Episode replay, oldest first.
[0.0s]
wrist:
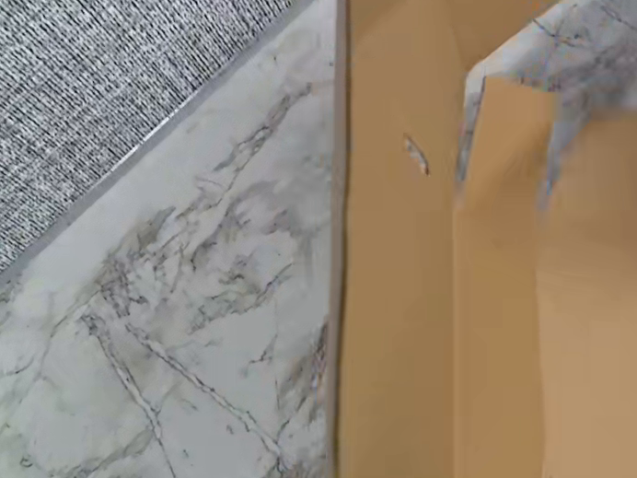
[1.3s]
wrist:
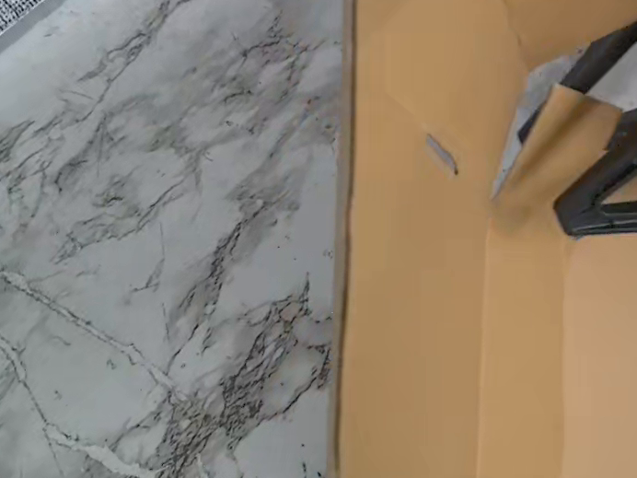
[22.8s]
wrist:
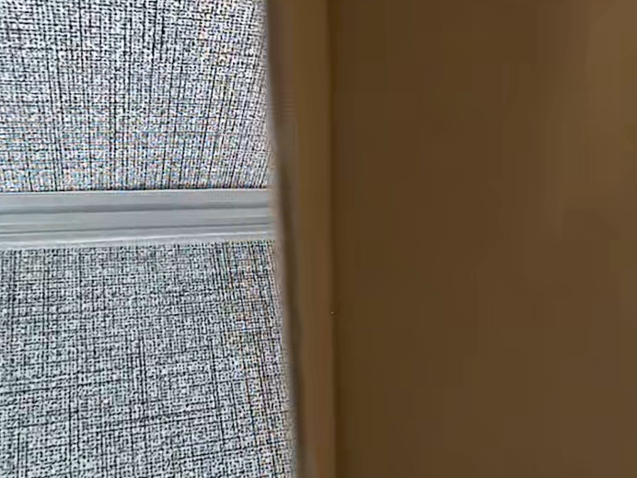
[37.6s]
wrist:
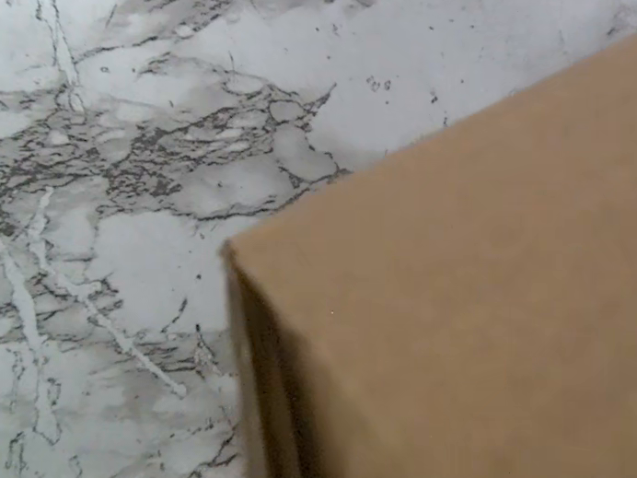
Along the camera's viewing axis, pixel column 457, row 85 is 25 cm out.
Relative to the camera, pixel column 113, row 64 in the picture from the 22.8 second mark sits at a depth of 52 cm.
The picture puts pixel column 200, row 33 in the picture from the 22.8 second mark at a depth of 51 cm.
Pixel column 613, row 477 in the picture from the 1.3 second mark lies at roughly 29 cm from the camera.
